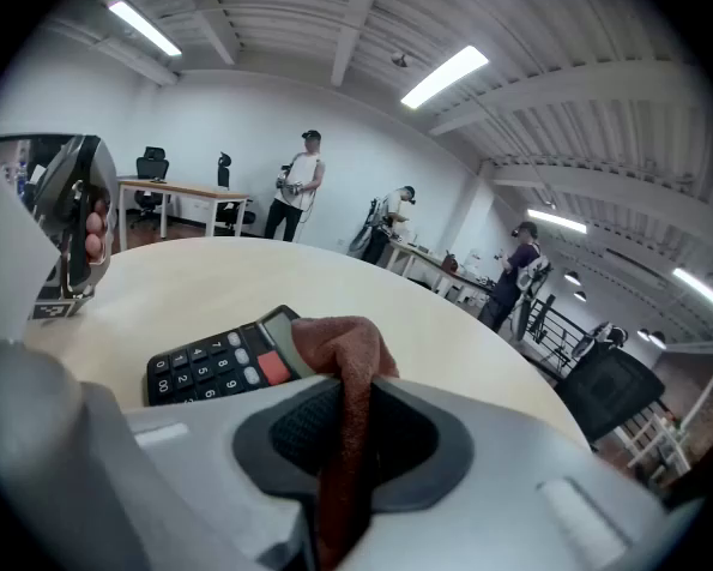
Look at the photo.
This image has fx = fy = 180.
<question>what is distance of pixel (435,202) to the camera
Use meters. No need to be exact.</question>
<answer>Roughly 3.10 m from the viewpoint.</answer>
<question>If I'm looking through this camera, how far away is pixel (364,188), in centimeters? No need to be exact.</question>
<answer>Its depth is about 280 cm.</answer>
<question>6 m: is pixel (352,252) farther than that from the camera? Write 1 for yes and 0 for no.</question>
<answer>0</answer>
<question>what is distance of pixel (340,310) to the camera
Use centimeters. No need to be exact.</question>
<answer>Estimated at 31 cm.</answer>
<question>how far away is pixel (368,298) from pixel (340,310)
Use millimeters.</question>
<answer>They're about 107 mm apart.</answer>
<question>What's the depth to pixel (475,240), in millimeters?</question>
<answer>3381 mm, roughly.</answer>
